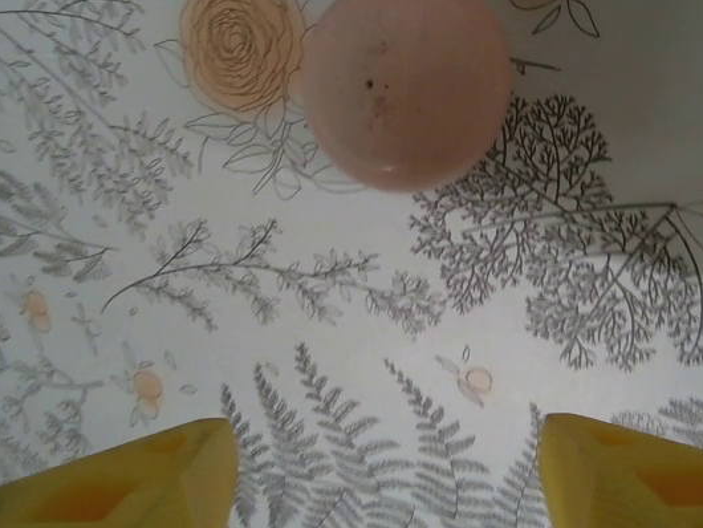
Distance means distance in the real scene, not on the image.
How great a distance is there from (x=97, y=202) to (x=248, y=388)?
0.272ft

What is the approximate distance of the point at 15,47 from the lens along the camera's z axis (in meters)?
0.178

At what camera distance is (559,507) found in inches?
3.36

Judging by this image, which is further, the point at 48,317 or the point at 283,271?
the point at 48,317

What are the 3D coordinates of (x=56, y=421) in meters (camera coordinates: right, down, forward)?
(-0.126, 0.067, 0.230)

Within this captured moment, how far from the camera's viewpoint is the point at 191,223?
17.0 centimetres

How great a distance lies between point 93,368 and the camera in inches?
8.28

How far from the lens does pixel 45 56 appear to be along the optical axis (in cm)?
17.4

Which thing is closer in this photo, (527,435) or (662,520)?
(662,520)

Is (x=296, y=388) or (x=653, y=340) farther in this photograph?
(x=296, y=388)

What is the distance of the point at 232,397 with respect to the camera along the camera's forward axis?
7.29 inches

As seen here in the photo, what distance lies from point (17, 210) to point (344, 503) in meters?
0.162

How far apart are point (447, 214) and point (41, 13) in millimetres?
147

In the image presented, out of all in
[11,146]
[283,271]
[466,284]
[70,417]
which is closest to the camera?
[466,284]

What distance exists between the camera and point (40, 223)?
0.649 ft

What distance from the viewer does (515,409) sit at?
0.473 feet

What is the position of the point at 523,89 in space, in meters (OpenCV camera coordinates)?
(0.041, -0.041, 0.119)

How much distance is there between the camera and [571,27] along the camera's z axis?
11.1 centimetres

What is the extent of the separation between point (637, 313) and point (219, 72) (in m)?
0.131

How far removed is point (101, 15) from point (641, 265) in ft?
0.560

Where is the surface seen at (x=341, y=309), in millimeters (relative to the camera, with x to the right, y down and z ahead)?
(-3, 14, 157)

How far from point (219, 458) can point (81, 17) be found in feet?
0.481

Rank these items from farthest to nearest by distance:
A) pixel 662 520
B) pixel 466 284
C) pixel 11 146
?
1. pixel 11 146
2. pixel 466 284
3. pixel 662 520
